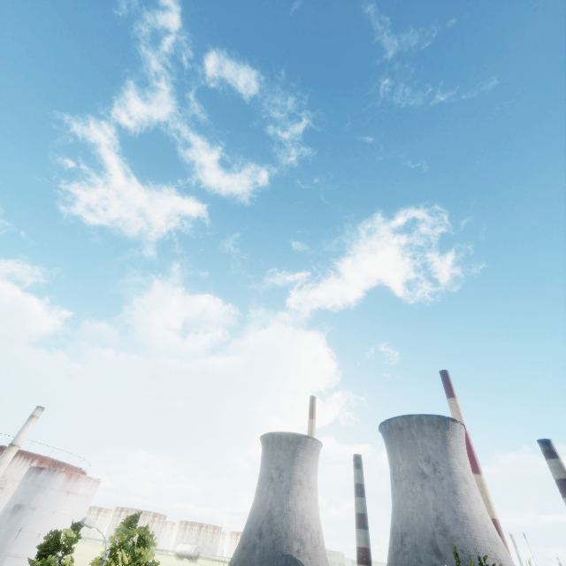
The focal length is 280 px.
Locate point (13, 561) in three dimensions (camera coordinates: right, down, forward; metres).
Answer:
(-41.69, 43.06, 43.81)

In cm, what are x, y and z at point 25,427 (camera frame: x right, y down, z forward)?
(-4592, 2575, 5041)

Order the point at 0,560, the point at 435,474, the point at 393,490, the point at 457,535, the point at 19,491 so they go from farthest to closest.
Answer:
the point at 393,490 > the point at 435,474 > the point at 457,535 > the point at 19,491 > the point at 0,560

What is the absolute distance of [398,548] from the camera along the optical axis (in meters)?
66.8

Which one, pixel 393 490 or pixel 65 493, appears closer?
pixel 65 493

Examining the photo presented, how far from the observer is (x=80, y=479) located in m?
53.0

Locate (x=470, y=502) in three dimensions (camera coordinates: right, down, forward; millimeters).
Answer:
(44990, 52612, 67750)

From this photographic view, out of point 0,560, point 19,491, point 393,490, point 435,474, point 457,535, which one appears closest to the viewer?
point 0,560

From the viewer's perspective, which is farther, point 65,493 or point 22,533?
point 65,493

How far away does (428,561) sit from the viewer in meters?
60.5

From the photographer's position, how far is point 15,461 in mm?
72500

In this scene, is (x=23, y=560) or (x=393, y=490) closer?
(x=23, y=560)

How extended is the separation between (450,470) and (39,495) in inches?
3495

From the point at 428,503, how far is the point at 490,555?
509 inches

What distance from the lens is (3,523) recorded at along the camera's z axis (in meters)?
46.6

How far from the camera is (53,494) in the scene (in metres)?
49.8

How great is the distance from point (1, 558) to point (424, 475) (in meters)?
85.0

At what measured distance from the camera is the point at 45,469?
2035 inches

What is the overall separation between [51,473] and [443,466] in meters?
87.0

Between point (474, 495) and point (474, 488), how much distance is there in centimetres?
204

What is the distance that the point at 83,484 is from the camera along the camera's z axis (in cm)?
5328

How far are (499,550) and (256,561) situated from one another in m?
61.1

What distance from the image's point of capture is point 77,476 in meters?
52.9
